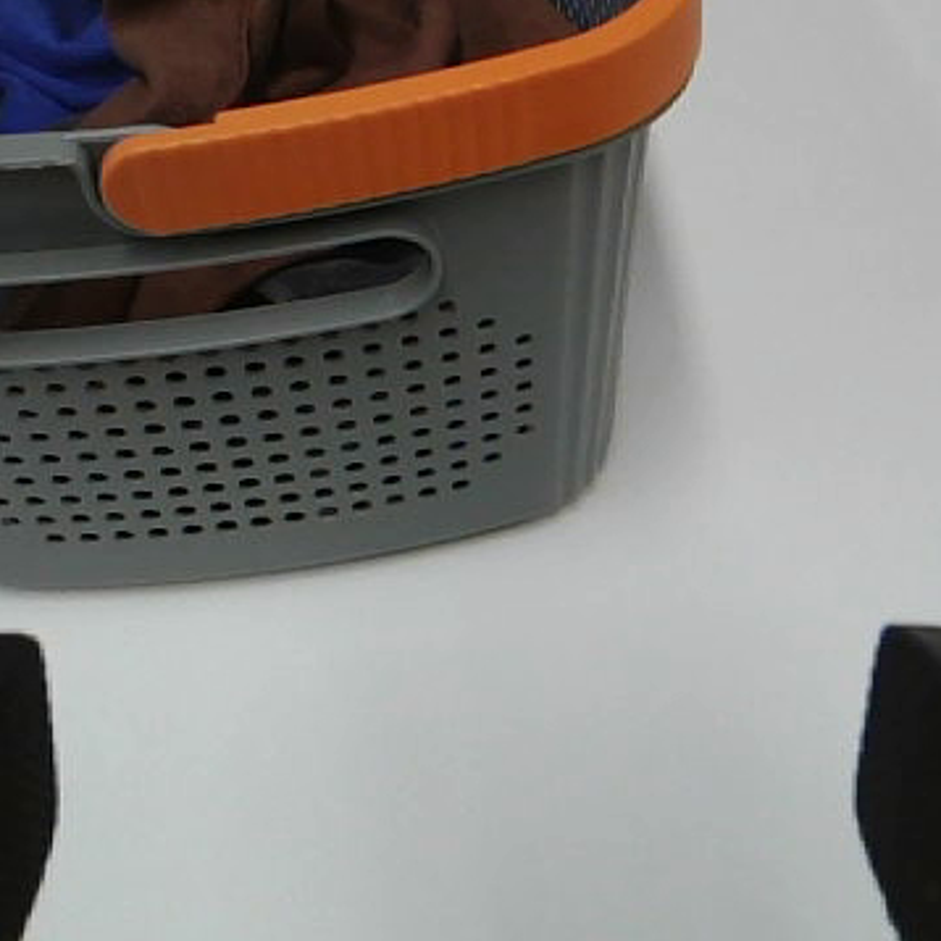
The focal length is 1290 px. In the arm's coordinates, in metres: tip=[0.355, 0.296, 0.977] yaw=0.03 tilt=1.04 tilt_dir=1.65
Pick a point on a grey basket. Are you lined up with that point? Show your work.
Grey basket: pixel (248, 442)
Going straight down, the gripper lands: below the picture
Gap right in the picture ~ -0.067 m
Gap up in the picture ~ 0.161 m
Picture right, in the arm's axes = (cos(yaw), sin(yaw)) = (cos(0.03), sin(0.03)) = (1.000, 0.030)
Picture up, in the arm's axes = (-sin(yaw), cos(yaw)) = (-0.030, 1.000)
Move = gap right * picture right + gap up * picture up = -0.067 * (1.000, 0.030) + 0.161 * (-0.030, 1.000) = (-0.072, 0.159) m
Goal = tip + move = (0.355, 0.296) + (-0.072, 0.159) = (0.283, 0.455) m
Length of the move = sqrt((-0.072)**2 + 0.159**2) = 0.175 m
Lined up (within 0.02 m)? 0.175 >= 0.02, so no
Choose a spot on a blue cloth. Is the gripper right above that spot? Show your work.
Blue cloth: pixel (14, 56)
Going straight down, the gripper lands: below the picture
Gap right in the picture ~ -0.167 m
Gap up in the picture ~ 0.330 m
Picture right, in the arm's axes = (cos(yaw), sin(yaw)) = (cos(0.03), sin(0.03)) = (1.000, 0.030)
Picture up, in the arm's axes = (-sin(yaw), cos(yaw)) = (-0.030, 1.000)
Move = gap right * picture right + gap up * picture up = -0.167 * (1.000, 0.030) + 0.330 * (-0.030, 1.000) = (-0.177, 0.325) m
Goal = tip + move = (0.355, 0.296) + (-0.177, 0.325) = (0.178, 0.621) m
Length of the move = sqrt((-0.177)**2 + 0.325**2) = 0.370 m
Lined up (within 0.02 m)? 0.370 >= 0.02, so no
